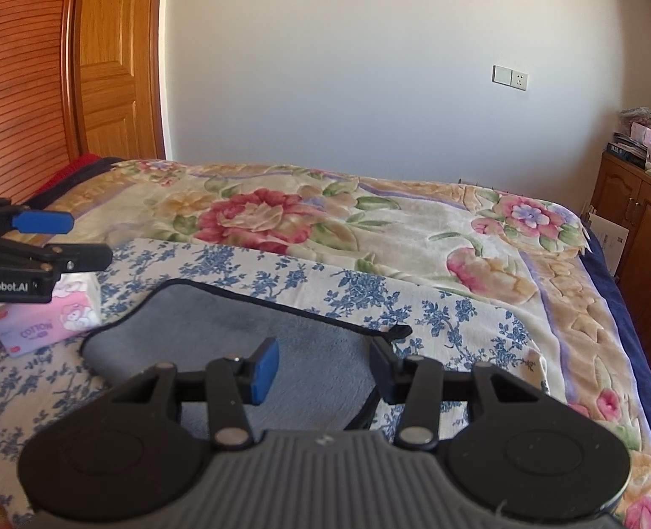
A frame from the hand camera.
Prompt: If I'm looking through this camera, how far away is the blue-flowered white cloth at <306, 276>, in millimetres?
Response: 418 millimetres

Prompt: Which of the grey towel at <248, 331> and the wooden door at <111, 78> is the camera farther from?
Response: the wooden door

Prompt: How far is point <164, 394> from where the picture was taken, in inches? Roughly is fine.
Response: 3 inches

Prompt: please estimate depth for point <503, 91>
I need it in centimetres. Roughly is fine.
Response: 110 centimetres

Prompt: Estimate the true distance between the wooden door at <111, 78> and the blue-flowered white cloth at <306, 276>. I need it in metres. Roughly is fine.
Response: 1.67 metres

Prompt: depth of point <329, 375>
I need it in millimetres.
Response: 273 millimetres

